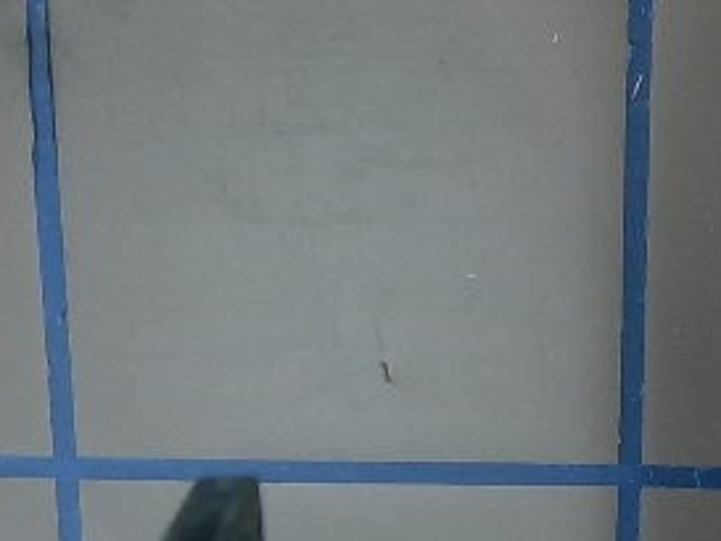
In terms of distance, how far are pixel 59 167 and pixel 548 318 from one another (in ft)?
0.66

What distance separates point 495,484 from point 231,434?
11.0 cm

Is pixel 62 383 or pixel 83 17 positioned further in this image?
pixel 62 383

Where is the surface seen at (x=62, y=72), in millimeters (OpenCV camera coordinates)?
(-115, -78, 499)

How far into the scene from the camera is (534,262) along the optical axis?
1.591ft

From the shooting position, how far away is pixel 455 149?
48.0 centimetres

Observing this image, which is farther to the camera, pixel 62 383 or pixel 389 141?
pixel 62 383

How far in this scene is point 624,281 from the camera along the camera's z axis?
481mm

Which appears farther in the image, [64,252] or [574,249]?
[64,252]

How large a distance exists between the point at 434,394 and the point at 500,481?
0.149 feet

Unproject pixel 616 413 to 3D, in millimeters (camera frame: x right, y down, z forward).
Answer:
(103, 58, 494)

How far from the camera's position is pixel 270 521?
528 mm

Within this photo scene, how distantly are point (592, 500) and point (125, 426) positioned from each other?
0.19 meters

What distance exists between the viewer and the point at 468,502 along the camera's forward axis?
0.51 meters

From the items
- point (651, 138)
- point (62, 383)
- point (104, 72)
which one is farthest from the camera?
point (62, 383)

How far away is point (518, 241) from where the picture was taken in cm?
48.4

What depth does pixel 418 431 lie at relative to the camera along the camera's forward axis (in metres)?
0.51

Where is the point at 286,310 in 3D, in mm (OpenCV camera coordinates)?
(-29, 16, 507)

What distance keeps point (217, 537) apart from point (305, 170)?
36.7 cm

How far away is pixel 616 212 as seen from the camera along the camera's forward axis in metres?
0.47

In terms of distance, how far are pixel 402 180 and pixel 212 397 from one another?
0.392 feet

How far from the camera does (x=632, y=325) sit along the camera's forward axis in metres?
0.48

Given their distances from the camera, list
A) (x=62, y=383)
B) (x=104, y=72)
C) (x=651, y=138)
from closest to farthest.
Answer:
1. (x=651, y=138)
2. (x=104, y=72)
3. (x=62, y=383)
